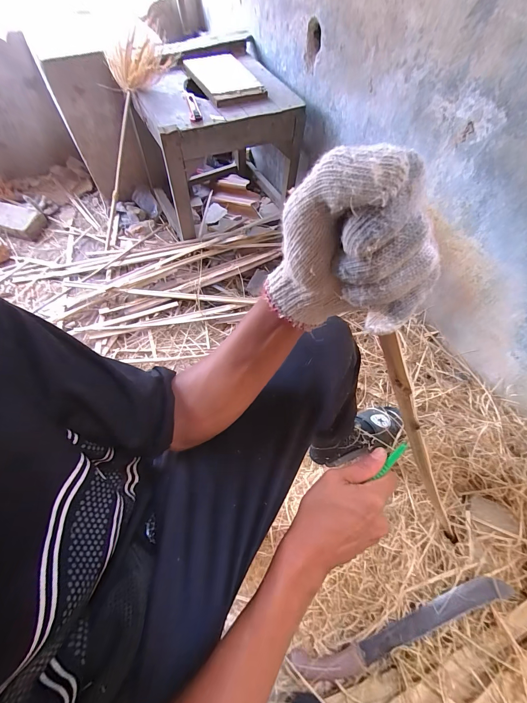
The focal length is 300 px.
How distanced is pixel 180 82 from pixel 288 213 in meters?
1.175

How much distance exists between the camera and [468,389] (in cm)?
81.5

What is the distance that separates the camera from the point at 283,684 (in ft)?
1.797

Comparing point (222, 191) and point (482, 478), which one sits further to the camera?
point (222, 191)

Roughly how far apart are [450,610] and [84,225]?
1689mm

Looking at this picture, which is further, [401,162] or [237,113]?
[237,113]

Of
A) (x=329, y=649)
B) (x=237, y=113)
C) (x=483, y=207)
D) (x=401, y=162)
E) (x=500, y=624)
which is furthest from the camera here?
(x=237, y=113)

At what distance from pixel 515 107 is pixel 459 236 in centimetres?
23.9

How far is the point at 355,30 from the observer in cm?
69.8

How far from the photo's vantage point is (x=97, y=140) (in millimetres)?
1135

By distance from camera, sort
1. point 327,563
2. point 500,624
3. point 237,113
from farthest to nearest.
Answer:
1. point 237,113
2. point 500,624
3. point 327,563

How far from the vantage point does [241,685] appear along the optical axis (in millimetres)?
223

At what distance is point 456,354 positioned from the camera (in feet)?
2.780

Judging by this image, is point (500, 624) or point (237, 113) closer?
point (500, 624)

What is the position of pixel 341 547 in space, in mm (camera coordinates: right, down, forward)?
(72, 181, 276)

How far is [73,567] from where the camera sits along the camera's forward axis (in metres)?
0.240

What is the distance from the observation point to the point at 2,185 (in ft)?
4.582

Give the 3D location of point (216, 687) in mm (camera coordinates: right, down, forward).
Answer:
(-35, 252, 224)

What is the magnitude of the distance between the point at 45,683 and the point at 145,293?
935 millimetres

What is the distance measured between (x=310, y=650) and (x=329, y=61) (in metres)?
1.388

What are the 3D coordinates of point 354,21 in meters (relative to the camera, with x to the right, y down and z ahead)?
(0.209, -0.760, 0.688)

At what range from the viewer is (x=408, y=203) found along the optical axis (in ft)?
0.463

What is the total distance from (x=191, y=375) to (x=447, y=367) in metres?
0.821
